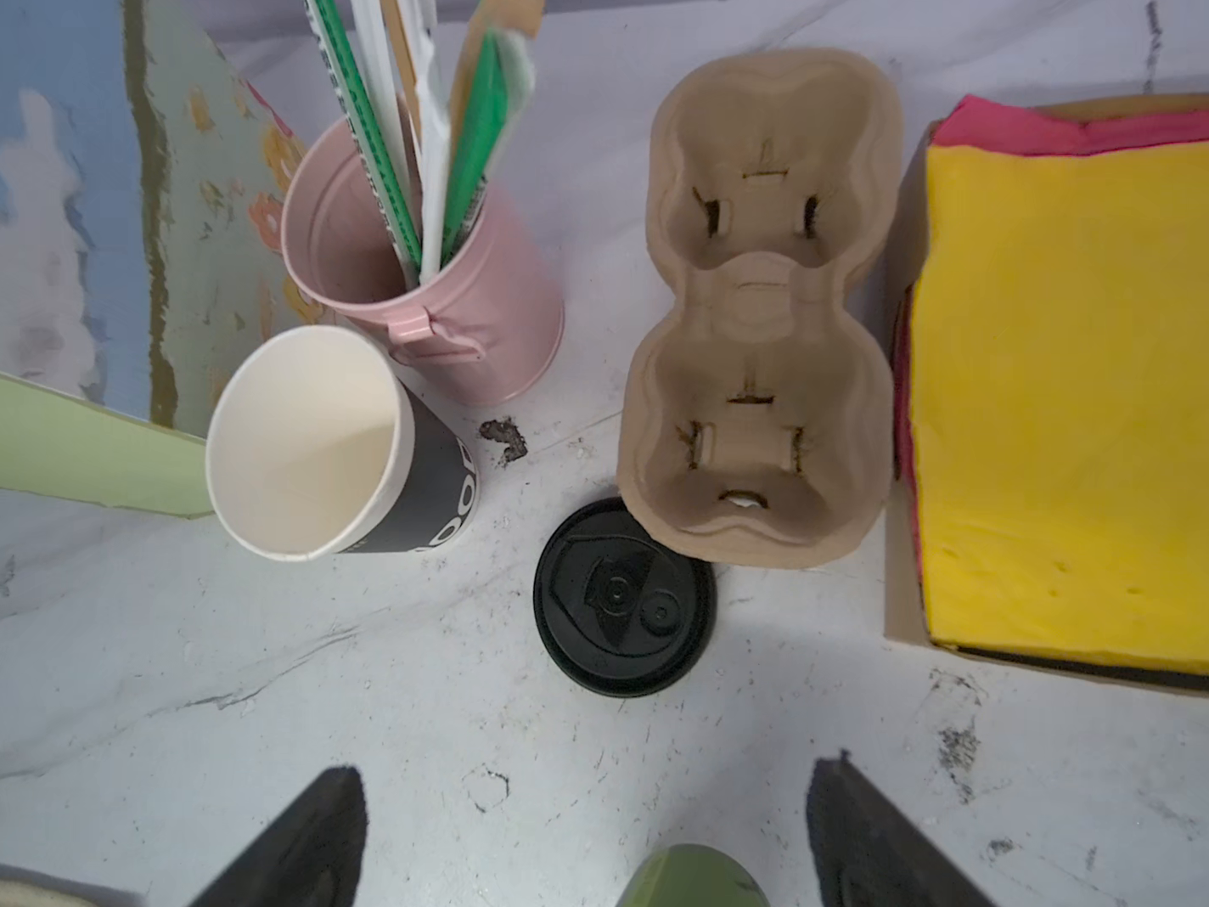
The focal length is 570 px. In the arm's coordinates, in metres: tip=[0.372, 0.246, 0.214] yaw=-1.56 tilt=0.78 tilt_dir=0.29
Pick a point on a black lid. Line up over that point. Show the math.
Black lid: pixel (621, 599)
Where the gripper would land: (680, 687)
Error right in the picture: about -0.023 m
Error up in the picture: about 0.038 m
Picture right, in the arm's axes = (cos(yaw), sin(yaw)) = (cos(-1.56), sin(-1.56)) = (0.011, -1.000)
Picture up, in the arm's axes = (-sin(yaw), cos(yaw)) = (1.000, 0.011)
Move = error right * picture right + error up * picture up = -0.023 * (0.011, -1.000) + 0.038 * (1.000, 0.011) = (0.038, 0.023) m
Target = tip + move = (0.372, 0.246) + (0.038, 0.023) = (0.410, 0.269) m
Distance to move = sqrt(0.038^2 + 0.023^2) = 0.044 m
Lined up to begin with (within 0.02 m)? 0.044 >= 0.02, so no
